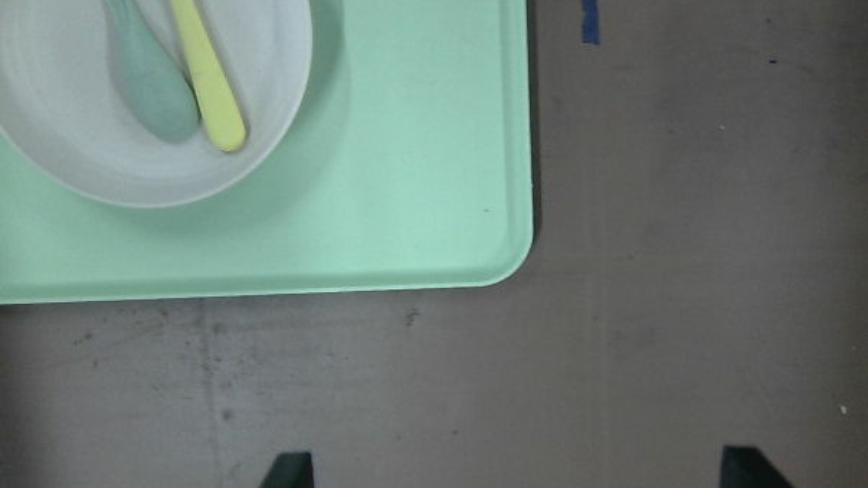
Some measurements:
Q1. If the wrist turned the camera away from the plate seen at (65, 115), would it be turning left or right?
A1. Right

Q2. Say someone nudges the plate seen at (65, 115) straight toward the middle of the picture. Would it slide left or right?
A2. Right

